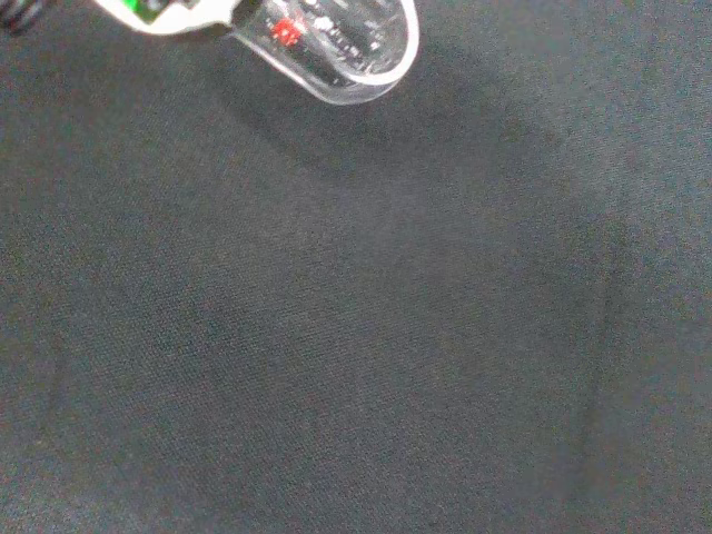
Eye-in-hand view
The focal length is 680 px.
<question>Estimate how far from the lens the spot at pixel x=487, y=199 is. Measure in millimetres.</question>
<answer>190</answer>
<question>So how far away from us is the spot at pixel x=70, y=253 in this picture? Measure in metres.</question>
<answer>0.154</answer>
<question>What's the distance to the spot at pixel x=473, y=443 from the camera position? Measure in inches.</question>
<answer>6.6</answer>
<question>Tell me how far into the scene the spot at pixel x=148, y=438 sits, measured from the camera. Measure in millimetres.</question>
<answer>147</answer>
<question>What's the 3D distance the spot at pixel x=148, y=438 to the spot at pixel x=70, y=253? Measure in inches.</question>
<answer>1.8</answer>
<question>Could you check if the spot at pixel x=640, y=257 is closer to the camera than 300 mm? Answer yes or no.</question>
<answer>yes</answer>
